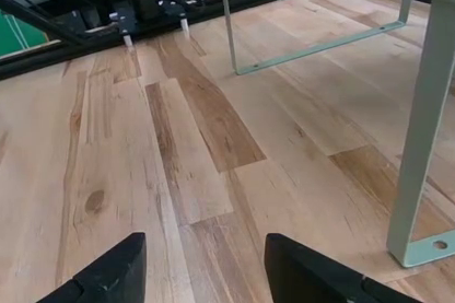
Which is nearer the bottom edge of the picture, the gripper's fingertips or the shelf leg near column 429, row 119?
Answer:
the gripper's fingertips
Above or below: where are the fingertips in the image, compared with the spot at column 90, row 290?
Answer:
above
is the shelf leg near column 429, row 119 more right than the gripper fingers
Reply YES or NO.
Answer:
YES
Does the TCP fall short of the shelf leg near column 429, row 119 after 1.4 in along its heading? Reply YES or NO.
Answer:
YES
